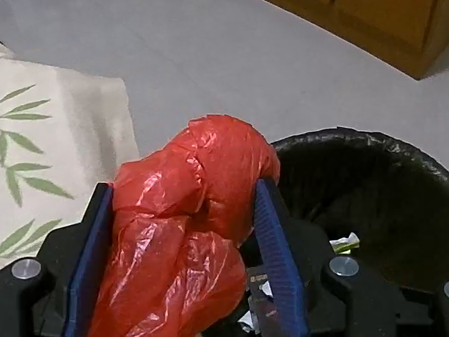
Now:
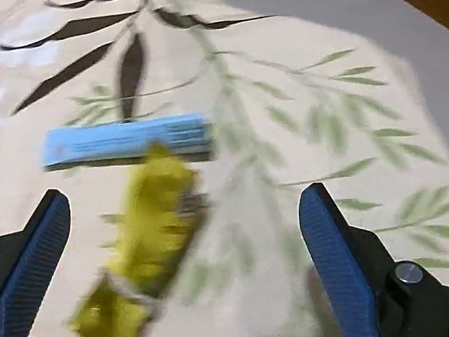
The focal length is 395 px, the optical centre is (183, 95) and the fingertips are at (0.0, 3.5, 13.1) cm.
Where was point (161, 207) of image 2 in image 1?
out of view
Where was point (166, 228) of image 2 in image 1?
out of view
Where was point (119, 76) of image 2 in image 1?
out of view
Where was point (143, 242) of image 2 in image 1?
out of view
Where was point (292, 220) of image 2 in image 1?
out of view
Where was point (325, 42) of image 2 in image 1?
[16, 80]
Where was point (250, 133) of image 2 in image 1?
out of view
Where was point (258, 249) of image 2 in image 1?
out of view
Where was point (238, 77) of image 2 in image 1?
out of view
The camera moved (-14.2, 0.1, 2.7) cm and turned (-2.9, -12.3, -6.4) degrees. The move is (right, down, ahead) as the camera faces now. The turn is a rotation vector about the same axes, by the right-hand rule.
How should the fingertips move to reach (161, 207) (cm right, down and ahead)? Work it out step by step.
In image 1: out of view, so can't triangulate
Estimated depth ≈ 14.3 cm
Right of the camera = (x - centre x) · depth / focal length = (161 - 183) · 14.3 / 395 = -0.8 cm
Down from the camera = (y - centre y) · depth / focal length = (207 - 95) · 14.3 / 395 = 4.1 cm
From the fingertips = (right, down, depth) - fingertips = (-0.8, 4.1, 14.3) - (0.0, 3.5, 13.1) = (-0.8, 0.6, 1.2) cm
Would closing now pinch that exact spot? maybe
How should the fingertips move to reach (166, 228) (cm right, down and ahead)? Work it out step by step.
In image 1: out of view, so can't triangulate
Estimated depth ≈ 14.3 cm
Right of the camera ≈ -0.7 cm
Down from the camera ≈ 5.0 cm
From the fingertips = (right, down, depth) - fingertips = (-0.7, 5.0, 14.3) - (0.0, 3.5, 13.1) = (-0.7, 1.5, 1.2) cm
Would closing now pinch that exact spot? no
